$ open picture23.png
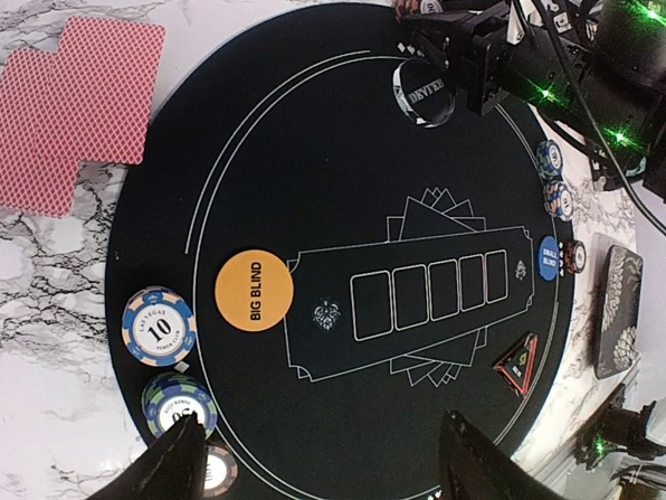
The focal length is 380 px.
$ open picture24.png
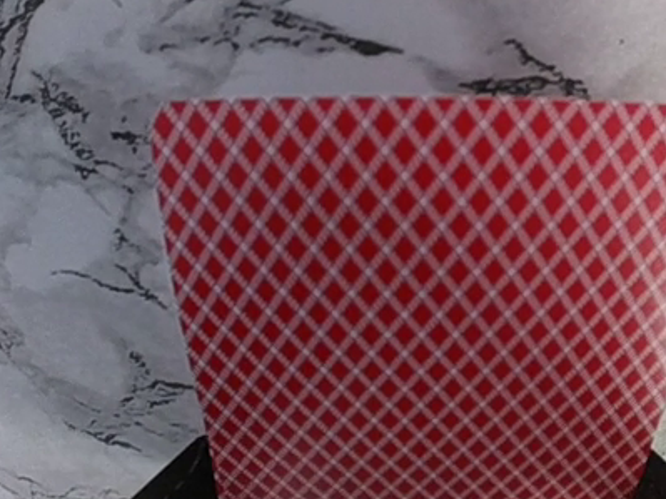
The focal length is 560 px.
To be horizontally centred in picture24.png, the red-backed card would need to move left.
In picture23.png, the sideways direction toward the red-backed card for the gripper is left.
